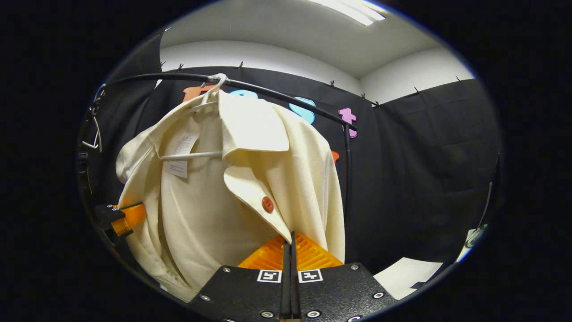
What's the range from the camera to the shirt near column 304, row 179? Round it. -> Roughly 13 centimeters.
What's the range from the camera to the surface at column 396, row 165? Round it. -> Roughly 99 centimeters.
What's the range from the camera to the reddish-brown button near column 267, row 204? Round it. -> Roughly 13 centimeters.
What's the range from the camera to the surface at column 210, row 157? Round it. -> Roughly 21 centimeters.
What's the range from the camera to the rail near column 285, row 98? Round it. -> Roughly 31 centimeters.
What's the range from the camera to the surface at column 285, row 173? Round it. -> Roughly 15 centimeters.
